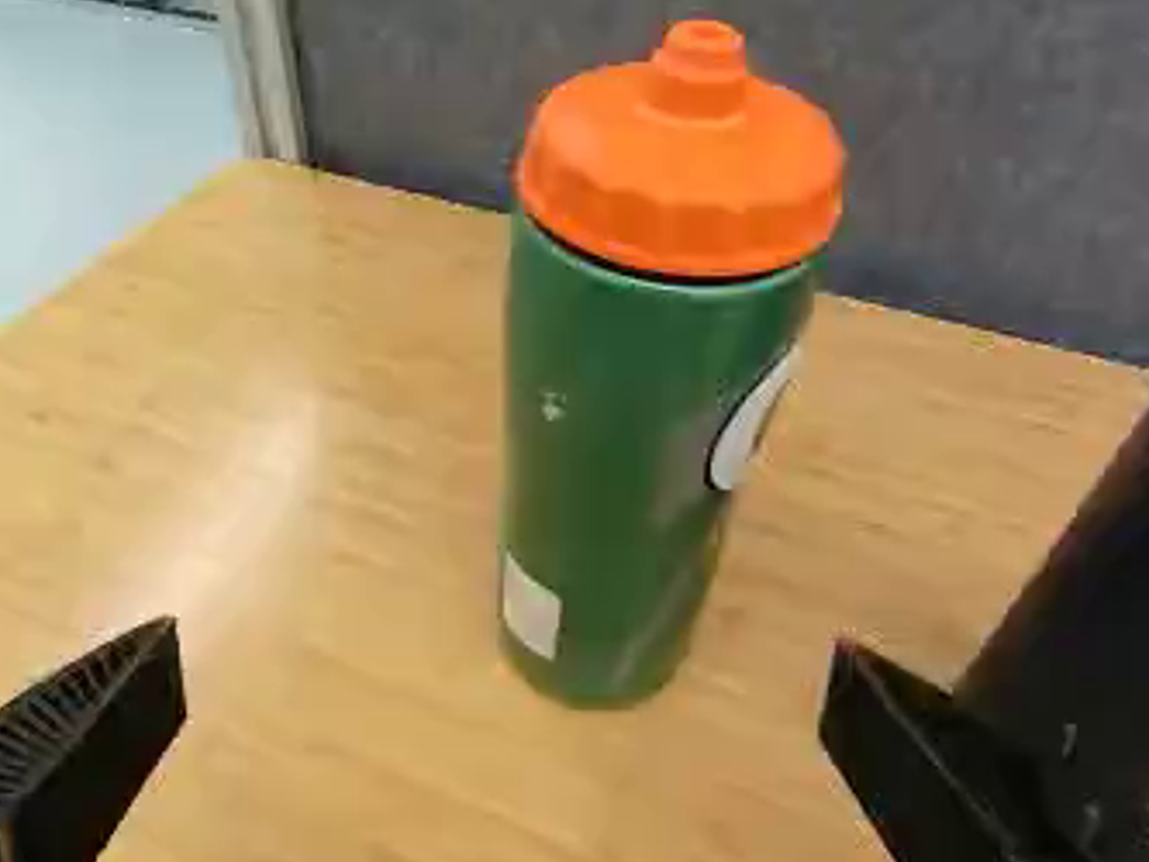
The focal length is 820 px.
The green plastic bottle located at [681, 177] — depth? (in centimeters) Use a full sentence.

The camera is separated from the green plastic bottle located at [681, 177] by 16.1 centimeters.

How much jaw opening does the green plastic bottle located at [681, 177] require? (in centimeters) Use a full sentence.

The estimated width of the green plastic bottle located at [681, 177] is 6.7 centimeters.

